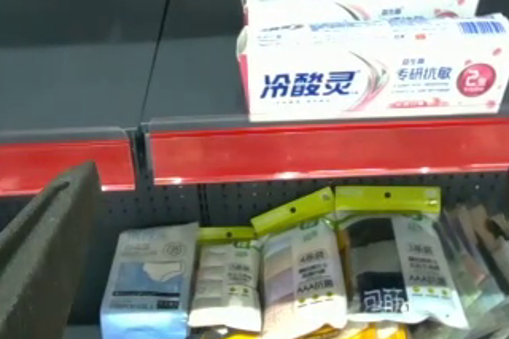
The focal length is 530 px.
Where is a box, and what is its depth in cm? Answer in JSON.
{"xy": [400, 67], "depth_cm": 34.7}
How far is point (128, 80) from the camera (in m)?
0.434
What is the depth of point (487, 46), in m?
0.341
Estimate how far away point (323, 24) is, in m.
0.361
